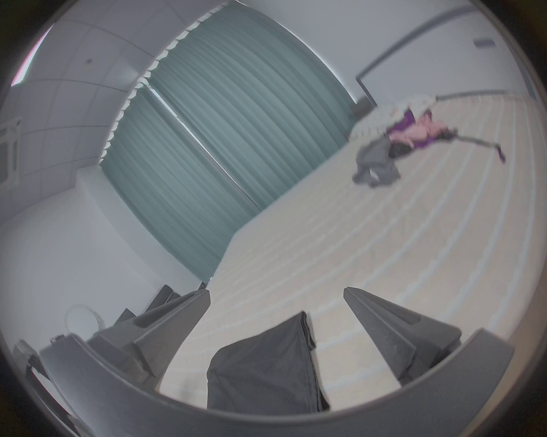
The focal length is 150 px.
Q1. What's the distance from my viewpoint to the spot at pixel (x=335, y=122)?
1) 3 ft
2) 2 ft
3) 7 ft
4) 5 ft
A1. 4)

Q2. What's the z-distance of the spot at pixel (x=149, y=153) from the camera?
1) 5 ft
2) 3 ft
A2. 1)

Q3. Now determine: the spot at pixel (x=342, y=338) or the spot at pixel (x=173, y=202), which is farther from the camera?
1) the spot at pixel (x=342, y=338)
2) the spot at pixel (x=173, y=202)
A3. 2)

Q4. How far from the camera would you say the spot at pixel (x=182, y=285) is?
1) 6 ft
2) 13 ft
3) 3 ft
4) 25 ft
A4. 1)

